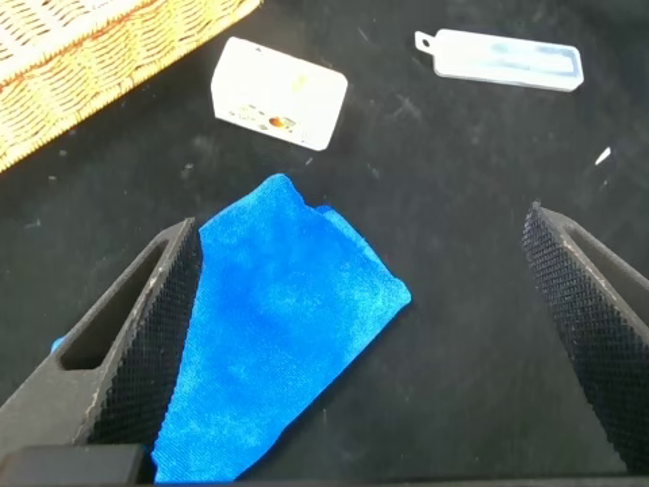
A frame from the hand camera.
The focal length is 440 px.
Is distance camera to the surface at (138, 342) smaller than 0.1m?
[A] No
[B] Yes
B

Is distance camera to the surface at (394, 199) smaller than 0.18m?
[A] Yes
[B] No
B

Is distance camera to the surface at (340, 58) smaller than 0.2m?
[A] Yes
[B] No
B

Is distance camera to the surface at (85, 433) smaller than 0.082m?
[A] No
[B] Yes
B

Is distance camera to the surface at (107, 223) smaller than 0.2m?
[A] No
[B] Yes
A

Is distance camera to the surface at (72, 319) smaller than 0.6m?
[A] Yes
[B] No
A

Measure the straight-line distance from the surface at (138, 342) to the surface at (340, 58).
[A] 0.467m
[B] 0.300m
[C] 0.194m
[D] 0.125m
B

